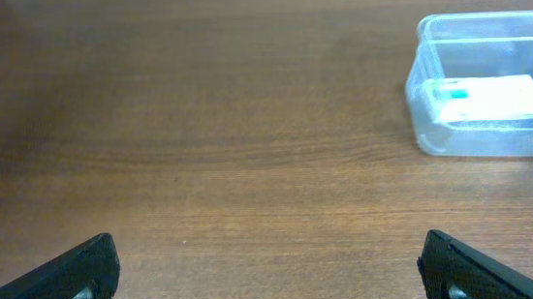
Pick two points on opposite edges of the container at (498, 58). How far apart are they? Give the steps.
Physical span ≈ 15.5 cm
Edges: (493, 13), (493, 155)
Span in pixels = 155 - 13 = 142 px
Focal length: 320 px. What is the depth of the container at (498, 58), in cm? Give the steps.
Distance from the camera = focal length · physical span / span in pixels = 320 · 15.5 / 142 = 34.9 cm
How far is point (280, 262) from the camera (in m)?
0.32
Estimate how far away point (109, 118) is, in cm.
42.1
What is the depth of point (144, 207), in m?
0.35
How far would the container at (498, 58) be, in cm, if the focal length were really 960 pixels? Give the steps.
Distance from the camera = focal length · physical span / span in pixels = 960 · 15.5 / 142 = 104.8 cm
